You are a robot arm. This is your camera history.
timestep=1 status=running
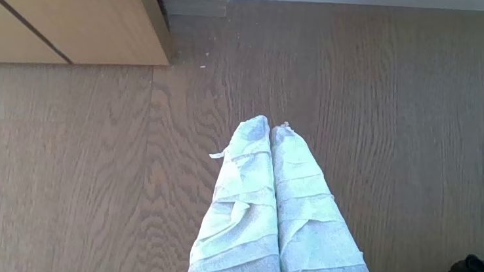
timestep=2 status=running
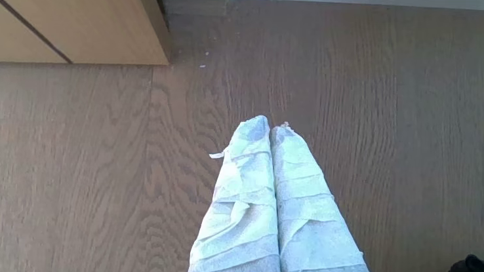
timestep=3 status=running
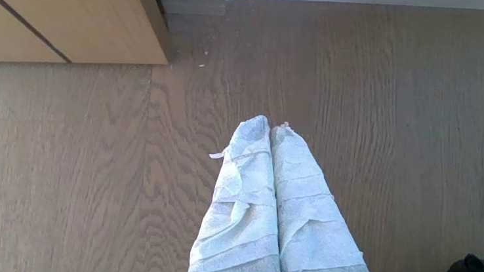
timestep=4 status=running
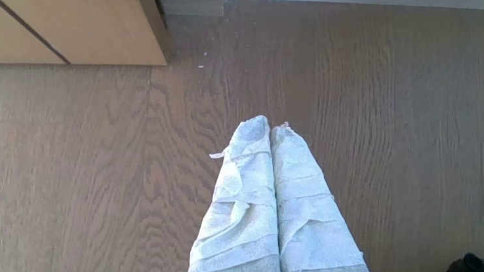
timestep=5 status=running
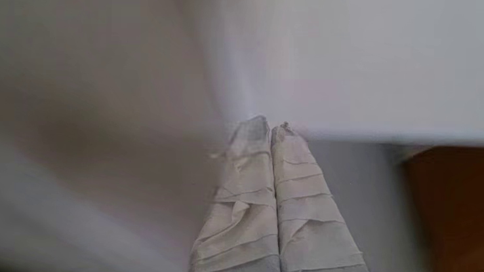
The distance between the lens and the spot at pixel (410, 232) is 71.7 cm.
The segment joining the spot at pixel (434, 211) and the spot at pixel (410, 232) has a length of 5.3 cm.
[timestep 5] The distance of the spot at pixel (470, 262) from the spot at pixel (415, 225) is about 11.0 cm.
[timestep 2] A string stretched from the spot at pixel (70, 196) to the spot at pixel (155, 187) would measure 13.0 cm.
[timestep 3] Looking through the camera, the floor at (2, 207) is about 63.3 cm away.
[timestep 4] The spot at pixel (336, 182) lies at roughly 67.5 cm from the camera.
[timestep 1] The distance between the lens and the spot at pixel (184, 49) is 70.1 cm.
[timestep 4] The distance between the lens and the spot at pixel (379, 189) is 67.9 cm.
